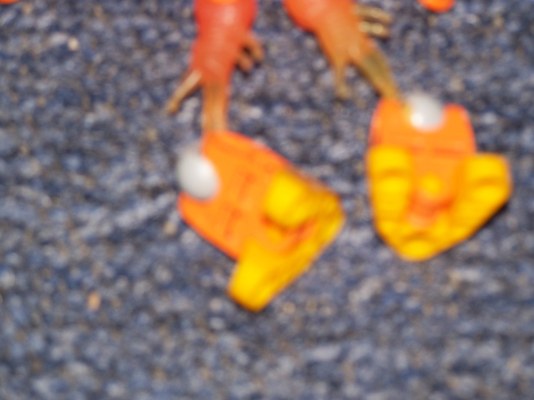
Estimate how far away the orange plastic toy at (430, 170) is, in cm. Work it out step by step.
Opposite edges: (447, 104), (447, 249)
Real size ≈ 2.7 cm
Size in the image = 249 - 104 = 145 px
Focal length ≈ 2420 px
Depth = focal length × real size / size in the image = 2420 × 2.7 / 145 = 45.1 cm
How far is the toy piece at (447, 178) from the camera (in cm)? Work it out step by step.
Opposite edges: (445, 105), (444, 250)
Real size ≈ 2.7 cm
Size in the image = √((445 - 444)² + (250 - 105)²) = 145 px
Depth = focal length × real size / size in the image = 2420 × 2.7 / 145 = 45.1 cm
